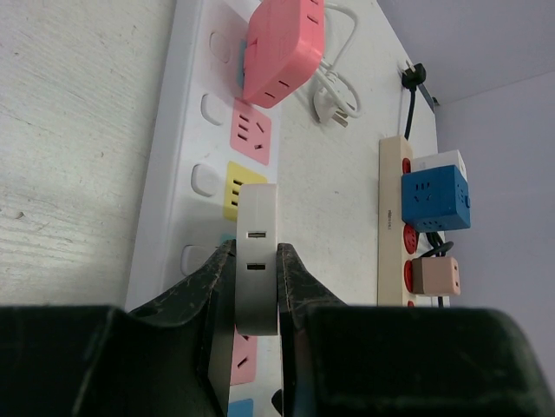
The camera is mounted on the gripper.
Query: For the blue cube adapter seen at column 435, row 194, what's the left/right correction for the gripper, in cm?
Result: Laterally, the blue cube adapter seen at column 435, row 194 lies away from the gripper tips by 18.7 centimetres right.
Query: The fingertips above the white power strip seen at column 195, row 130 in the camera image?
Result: No.
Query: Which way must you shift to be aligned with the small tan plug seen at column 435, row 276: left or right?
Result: The side of the gripper that the small tan plug seen at column 435, row 276 is on is the right.
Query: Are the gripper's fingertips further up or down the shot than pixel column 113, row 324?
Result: In the shot, the gripper's fingertips appear further up.
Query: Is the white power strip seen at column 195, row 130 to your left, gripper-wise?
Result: yes
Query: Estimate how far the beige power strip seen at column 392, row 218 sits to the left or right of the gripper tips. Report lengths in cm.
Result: Taken left-right from the claw, the beige power strip seen at column 392, row 218 is located 14.9 centimetres right.
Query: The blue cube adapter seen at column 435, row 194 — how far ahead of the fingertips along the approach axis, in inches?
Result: To be level with the blue cube adapter seen at column 435, row 194, the gripper must still advance 6.8 inches.
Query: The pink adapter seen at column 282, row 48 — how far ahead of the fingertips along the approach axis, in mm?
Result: Counting only the direction the gripper points, the pink adapter seen at column 282, row 48 is ahead of the jaw tips by 93 millimetres.
